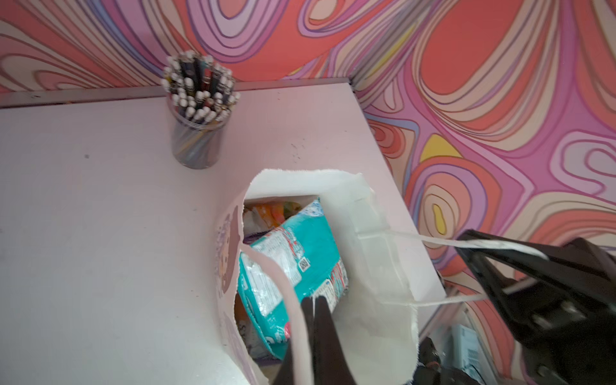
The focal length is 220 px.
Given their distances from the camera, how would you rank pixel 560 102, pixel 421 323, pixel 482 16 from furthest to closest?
pixel 421 323 > pixel 482 16 > pixel 560 102

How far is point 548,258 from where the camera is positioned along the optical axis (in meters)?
0.153

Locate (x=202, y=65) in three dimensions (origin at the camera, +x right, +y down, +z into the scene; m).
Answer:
(-0.137, -0.146, 0.273)

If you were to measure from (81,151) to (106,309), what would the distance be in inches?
9.05

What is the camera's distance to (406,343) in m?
0.219

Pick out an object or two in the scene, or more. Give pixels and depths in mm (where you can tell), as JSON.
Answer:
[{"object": "snacks", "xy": [289, 256], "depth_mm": 233}, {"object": "cord handle", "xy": [433, 238]}]

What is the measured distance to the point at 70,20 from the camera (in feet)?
0.963

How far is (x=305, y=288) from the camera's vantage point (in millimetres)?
235

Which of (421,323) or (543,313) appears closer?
(543,313)

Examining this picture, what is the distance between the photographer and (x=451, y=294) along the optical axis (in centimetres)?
67.6

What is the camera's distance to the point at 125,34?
336 mm

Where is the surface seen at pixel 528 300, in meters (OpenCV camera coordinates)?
(0.165, 0.079, 0.163)

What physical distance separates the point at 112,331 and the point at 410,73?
0.821 m

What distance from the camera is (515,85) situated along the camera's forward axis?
18.19 inches

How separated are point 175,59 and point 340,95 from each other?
0.510 metres

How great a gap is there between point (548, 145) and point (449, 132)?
0.191 meters

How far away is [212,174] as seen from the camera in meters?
0.425

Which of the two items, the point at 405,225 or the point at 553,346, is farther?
the point at 405,225
